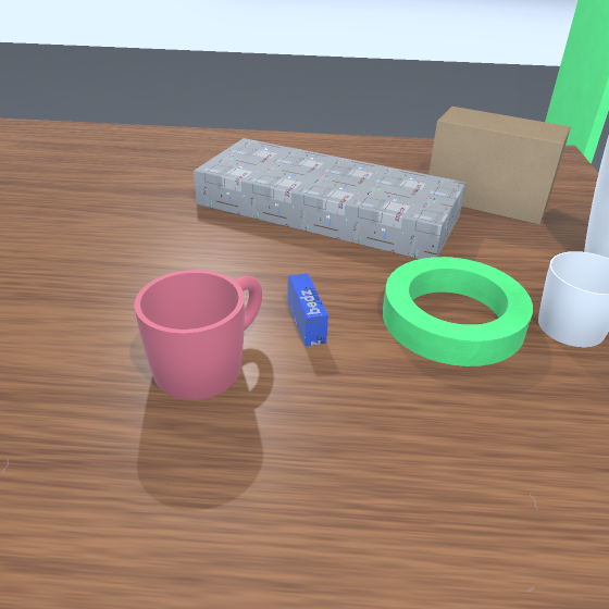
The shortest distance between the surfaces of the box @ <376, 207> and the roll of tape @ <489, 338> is 0.028 m.
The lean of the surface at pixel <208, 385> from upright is 7°.
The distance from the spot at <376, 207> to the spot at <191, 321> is 0.214 m.
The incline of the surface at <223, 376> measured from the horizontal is 83°.
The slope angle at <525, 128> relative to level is 0°.
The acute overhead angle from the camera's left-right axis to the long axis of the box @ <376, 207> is 25°.
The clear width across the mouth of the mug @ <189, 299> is 0.063 m.
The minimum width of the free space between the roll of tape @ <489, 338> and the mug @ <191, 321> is 0.097 m.
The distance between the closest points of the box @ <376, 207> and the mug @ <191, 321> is 0.155 m.
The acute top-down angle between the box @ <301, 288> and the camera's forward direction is 16°.
